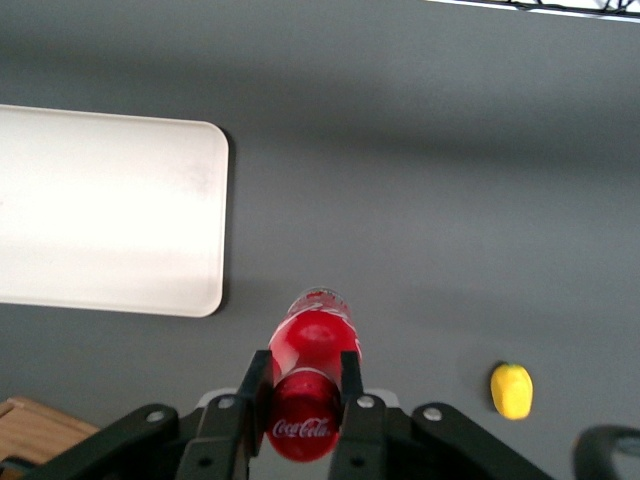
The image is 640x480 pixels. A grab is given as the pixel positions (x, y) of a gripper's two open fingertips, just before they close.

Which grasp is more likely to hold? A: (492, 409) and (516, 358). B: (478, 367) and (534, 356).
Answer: A

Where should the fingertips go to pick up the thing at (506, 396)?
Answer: [[478, 386], [535, 388]]

